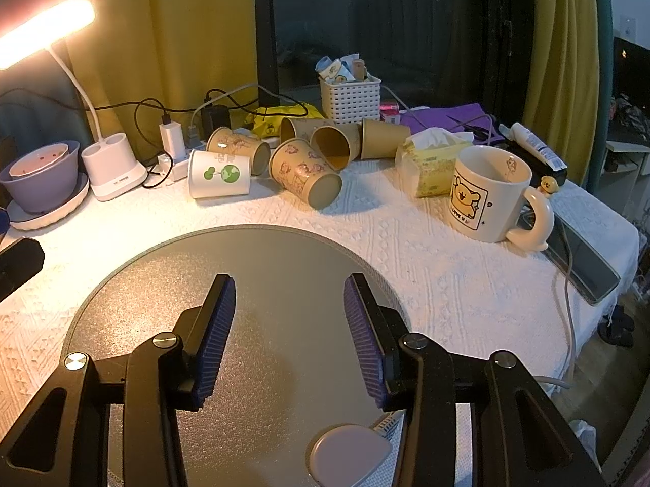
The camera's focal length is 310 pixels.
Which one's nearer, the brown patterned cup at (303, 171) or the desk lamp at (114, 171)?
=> Checking the brown patterned cup at (303, 171) against the desk lamp at (114, 171), the one with less depth is the brown patterned cup.
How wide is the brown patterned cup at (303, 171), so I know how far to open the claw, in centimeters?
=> The estimated width of the brown patterned cup at (303, 171) is 5.9 centimeters.
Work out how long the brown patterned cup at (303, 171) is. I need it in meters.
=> The span of the brown patterned cup at (303, 171) along its longest direction is 0.100 meters.
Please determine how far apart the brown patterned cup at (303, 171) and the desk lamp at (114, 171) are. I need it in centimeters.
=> The distance separating the brown patterned cup at (303, 171) and the desk lamp at (114, 171) is roughly 33.6 centimeters.
